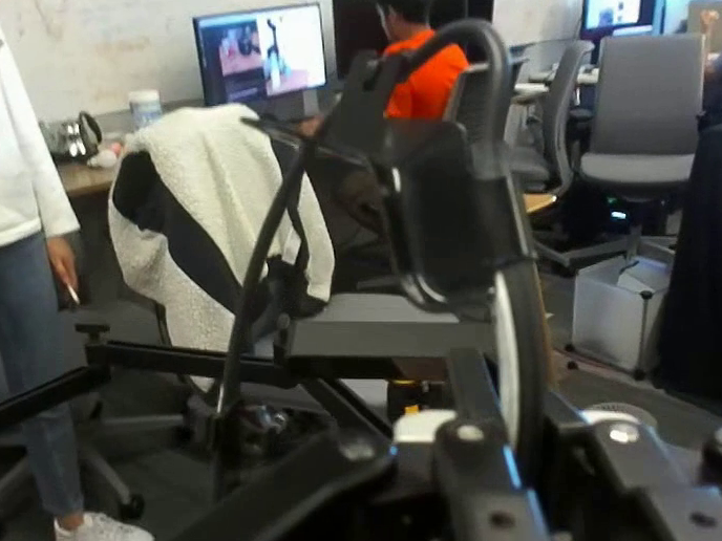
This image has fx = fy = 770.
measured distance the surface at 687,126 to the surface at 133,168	206 cm
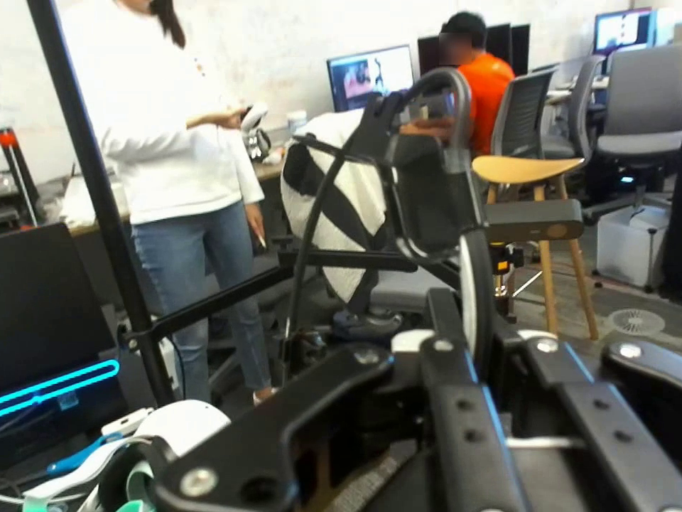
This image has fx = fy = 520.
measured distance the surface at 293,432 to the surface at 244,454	1 cm
